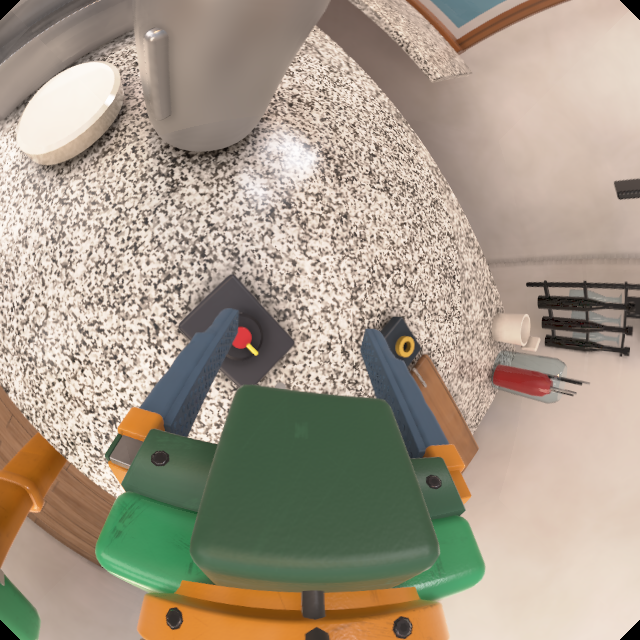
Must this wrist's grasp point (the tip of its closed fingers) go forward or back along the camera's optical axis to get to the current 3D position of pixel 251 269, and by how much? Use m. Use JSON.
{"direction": "forward", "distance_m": 0.193}

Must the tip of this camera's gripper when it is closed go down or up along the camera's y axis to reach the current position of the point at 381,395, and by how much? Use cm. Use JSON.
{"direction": "down", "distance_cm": 2.9}

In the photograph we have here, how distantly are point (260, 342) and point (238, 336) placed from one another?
0.100 feet

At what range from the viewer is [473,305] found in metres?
0.59

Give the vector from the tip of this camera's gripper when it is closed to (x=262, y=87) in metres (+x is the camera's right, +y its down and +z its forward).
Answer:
(-0.049, -0.253, 0.031)

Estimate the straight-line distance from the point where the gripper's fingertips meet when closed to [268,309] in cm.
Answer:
21.8

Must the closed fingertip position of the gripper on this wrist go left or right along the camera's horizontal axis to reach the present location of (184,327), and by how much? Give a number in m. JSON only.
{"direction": "left", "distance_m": 0.154}

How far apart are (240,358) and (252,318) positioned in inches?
2.05

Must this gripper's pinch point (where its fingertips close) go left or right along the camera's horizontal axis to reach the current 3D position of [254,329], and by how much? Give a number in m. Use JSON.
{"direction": "left", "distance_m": 0.069}

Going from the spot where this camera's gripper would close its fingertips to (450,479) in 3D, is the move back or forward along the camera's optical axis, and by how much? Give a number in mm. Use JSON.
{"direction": "back", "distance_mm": 113}

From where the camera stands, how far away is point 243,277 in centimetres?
35.7

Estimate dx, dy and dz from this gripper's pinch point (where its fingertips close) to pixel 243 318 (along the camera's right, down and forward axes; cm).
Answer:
(-8.1, -0.9, 14.5)

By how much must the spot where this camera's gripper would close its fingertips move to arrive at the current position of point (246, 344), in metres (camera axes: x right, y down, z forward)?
(-0.077, 0.023, 0.144)

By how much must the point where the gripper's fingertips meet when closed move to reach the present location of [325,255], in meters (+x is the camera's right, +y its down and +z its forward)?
(0.021, -0.109, 0.240)

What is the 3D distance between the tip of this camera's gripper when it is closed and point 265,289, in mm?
220

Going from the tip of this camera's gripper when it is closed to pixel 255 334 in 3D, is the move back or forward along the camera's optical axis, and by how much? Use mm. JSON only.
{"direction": "forward", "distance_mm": 153}

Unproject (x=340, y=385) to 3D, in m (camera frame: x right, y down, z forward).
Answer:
(0.035, 0.111, 0.438)

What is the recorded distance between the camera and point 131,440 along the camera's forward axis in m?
0.06

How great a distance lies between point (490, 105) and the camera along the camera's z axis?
0.72m

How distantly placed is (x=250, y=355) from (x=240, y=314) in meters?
0.05
